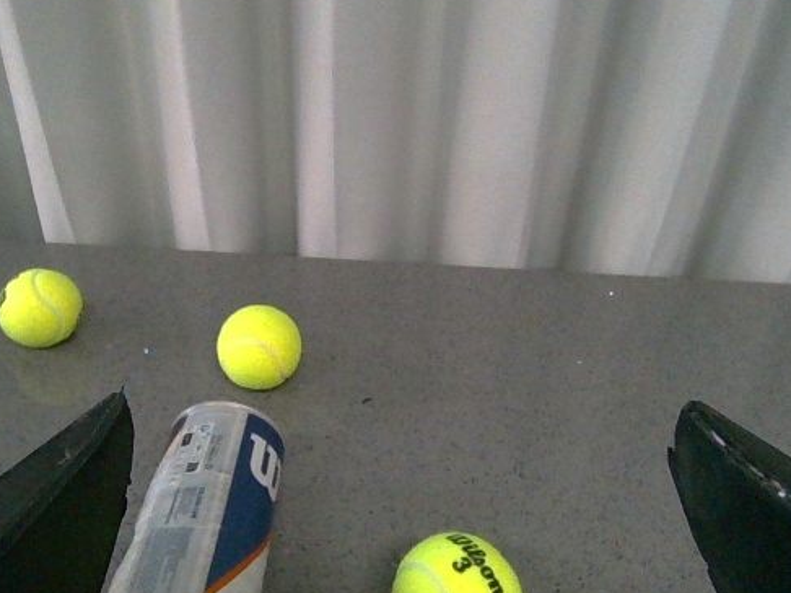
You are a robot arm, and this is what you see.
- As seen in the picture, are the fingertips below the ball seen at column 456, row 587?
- No.
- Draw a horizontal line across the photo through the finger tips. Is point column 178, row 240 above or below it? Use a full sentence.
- In the photo, point column 178, row 240 is above the finger tips.
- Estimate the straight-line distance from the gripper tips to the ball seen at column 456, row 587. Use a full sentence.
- Measured at the fingertips, my distance to the ball seen at column 456, row 587 is 0.258 m.
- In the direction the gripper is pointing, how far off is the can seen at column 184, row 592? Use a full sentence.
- The approach-axis offset between the TCP and the can seen at column 184, row 592 is 0.098 m.
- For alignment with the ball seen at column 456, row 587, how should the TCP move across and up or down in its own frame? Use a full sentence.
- To line the gripper up with the ball seen at column 456, row 587 in its own frame, it should move 0.049 m to the right and 0.223 m down.
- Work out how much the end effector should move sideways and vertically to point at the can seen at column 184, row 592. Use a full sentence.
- In the plane at right angles to the fingers, the tool must move to align with the can seen at column 184, row 592 by 0.076 m to the left and 0.194 m down.
